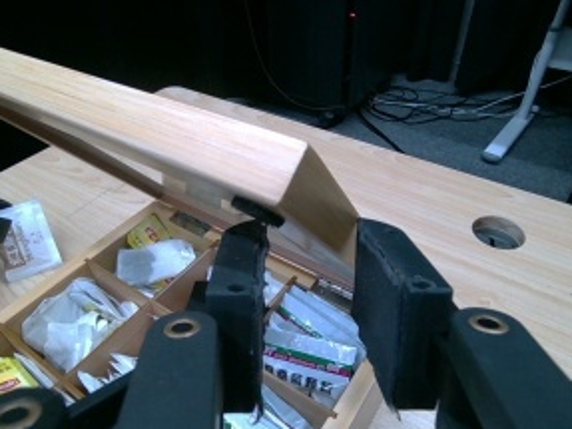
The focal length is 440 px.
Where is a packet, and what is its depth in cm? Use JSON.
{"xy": [30, 254], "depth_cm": 39.7}
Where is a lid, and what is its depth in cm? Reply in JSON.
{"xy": [220, 158], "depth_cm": 8.4}
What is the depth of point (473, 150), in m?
1.750
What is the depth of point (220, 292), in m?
0.075
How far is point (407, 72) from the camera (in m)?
2.343
